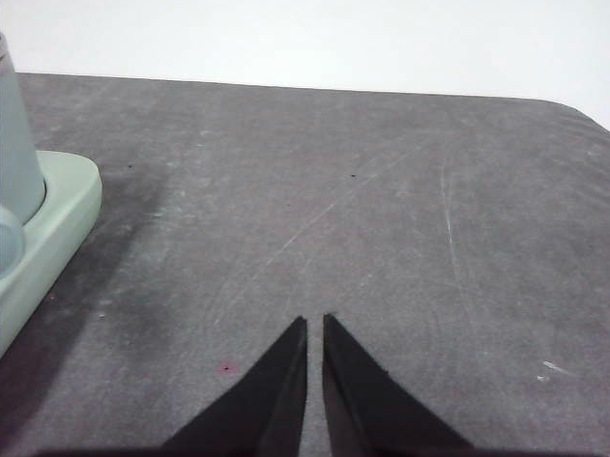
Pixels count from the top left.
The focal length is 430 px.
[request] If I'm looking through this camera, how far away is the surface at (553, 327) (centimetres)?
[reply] 29.0 cm
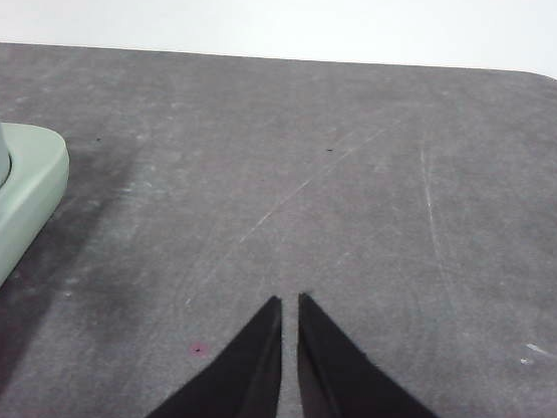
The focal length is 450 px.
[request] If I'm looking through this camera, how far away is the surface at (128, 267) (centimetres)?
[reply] 30.0 cm
